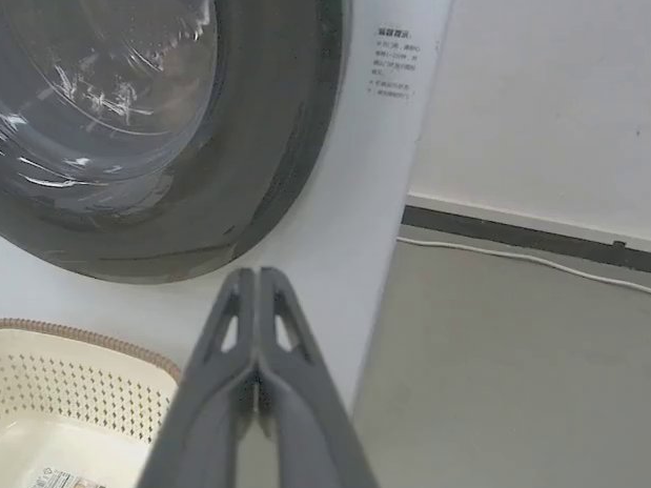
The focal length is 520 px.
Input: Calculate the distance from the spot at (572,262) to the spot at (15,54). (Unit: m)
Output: about 0.96 metres
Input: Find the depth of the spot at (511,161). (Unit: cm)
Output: about 96 centimetres
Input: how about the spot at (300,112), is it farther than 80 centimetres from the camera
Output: no
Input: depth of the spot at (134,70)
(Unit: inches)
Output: about 18 inches
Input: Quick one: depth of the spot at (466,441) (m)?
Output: about 0.69 metres
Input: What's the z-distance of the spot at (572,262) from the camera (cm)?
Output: about 102 centimetres
